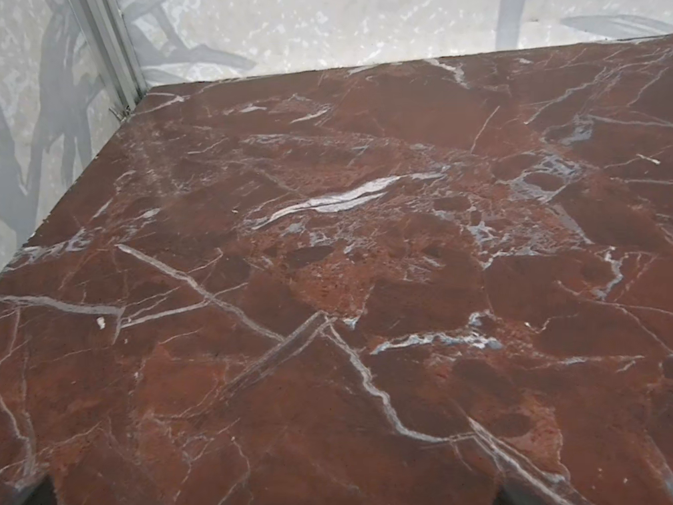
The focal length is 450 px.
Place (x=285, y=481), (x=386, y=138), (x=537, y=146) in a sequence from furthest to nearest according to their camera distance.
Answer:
(x=386, y=138), (x=537, y=146), (x=285, y=481)

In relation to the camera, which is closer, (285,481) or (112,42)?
(285,481)

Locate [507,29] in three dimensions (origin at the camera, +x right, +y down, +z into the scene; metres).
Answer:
(0.151, -0.190, 0.439)

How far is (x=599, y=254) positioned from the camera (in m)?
0.24

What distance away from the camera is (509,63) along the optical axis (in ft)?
1.29

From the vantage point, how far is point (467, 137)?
1.069ft

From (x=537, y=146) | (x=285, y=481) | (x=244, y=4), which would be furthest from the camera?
(x=244, y=4)

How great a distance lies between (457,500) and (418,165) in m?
0.20

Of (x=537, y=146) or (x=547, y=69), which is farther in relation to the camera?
(x=547, y=69)

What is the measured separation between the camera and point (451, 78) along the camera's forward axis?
1.267ft

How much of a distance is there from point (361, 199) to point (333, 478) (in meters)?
0.16

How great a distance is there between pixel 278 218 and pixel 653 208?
202 mm

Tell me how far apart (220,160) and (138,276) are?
117mm

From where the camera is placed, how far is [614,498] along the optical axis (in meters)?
0.17

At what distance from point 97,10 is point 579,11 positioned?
0.45 metres

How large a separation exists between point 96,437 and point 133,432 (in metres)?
0.02

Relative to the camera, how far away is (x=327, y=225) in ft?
0.91

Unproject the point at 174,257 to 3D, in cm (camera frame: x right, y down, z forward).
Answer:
(-10.2, 0.3, 26.8)

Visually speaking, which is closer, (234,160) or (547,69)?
(234,160)

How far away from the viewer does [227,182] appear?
31.8 centimetres

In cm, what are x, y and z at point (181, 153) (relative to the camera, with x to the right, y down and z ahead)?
(-12.8, -7.5, 35.3)

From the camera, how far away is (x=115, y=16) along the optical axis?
441mm

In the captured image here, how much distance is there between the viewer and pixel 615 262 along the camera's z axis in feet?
0.78
